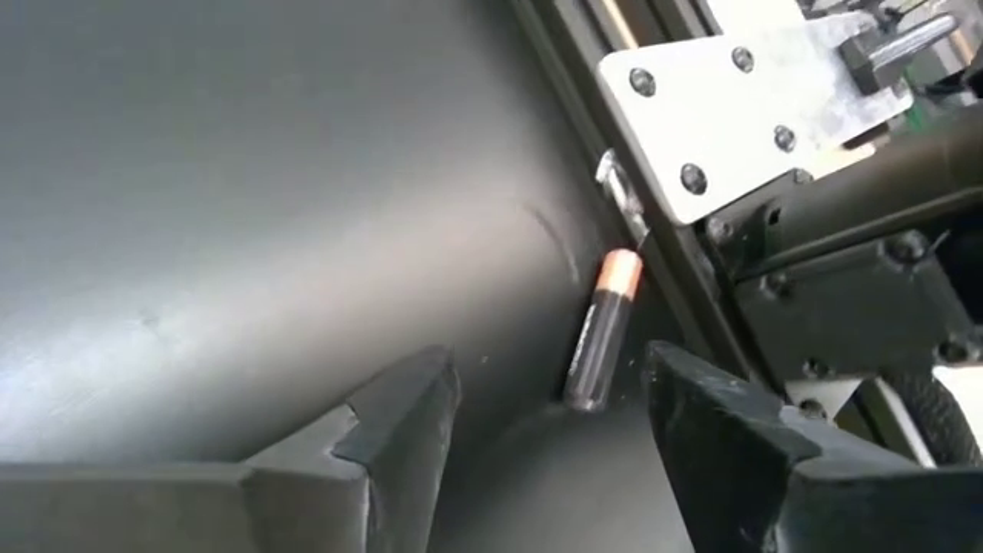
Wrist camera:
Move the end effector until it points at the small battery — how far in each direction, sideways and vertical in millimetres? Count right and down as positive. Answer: 17, -2
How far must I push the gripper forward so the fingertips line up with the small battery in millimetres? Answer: 17
